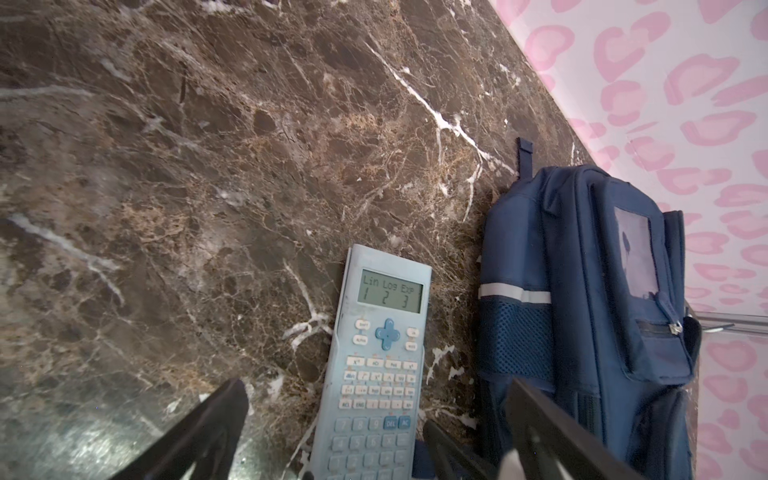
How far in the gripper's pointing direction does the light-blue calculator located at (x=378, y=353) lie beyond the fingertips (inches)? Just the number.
3.3
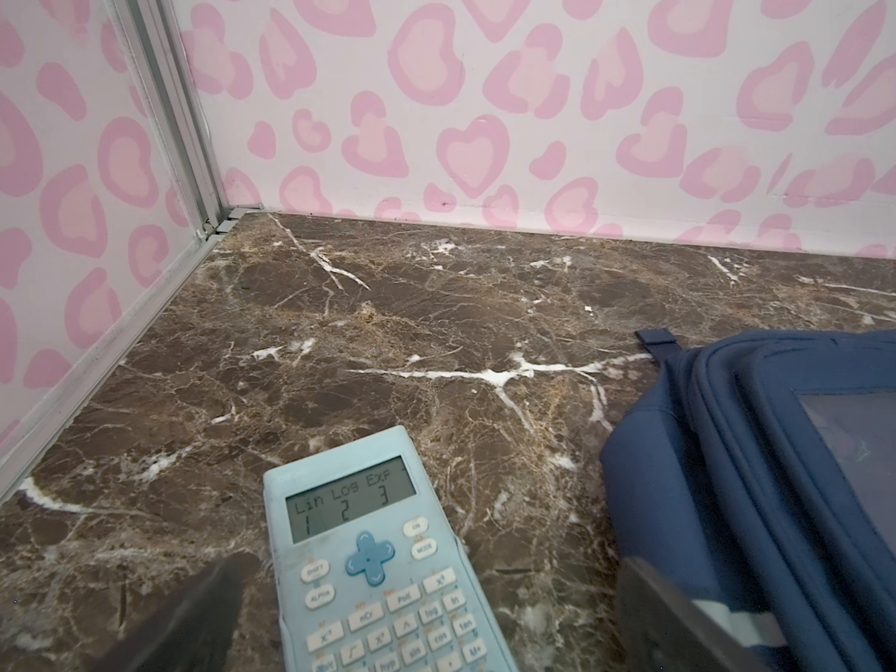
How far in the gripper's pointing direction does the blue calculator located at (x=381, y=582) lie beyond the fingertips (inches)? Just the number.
1.9
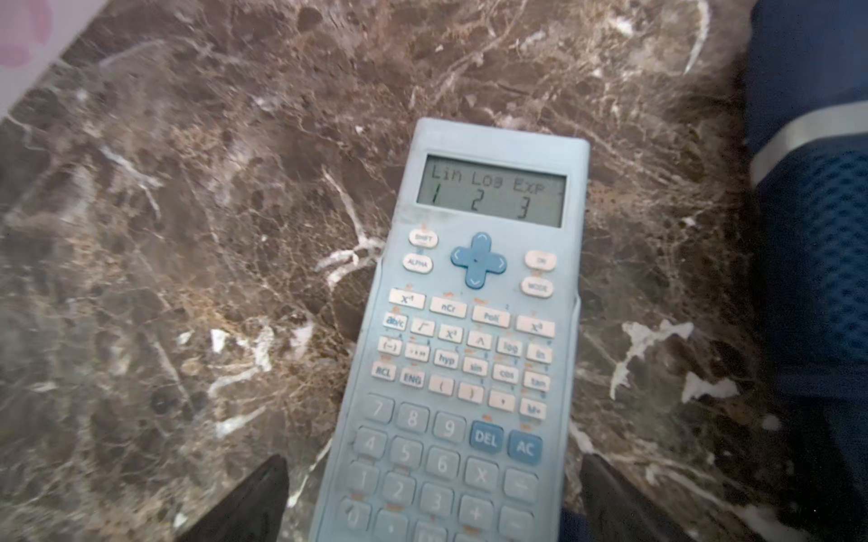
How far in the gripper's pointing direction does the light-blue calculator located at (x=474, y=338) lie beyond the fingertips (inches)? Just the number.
1.1
